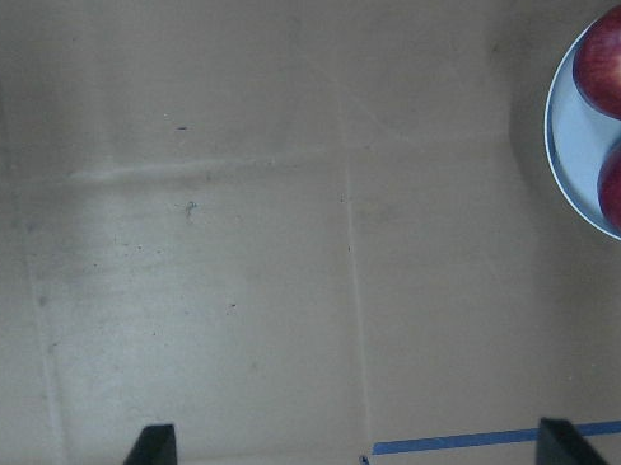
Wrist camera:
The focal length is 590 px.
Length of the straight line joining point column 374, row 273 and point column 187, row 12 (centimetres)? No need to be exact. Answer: 24
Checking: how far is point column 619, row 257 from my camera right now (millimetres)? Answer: 455
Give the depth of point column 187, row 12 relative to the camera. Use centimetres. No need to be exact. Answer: 43
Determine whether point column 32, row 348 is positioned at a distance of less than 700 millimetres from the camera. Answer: Yes
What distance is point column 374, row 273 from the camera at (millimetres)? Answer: 458
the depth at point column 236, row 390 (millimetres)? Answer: 471
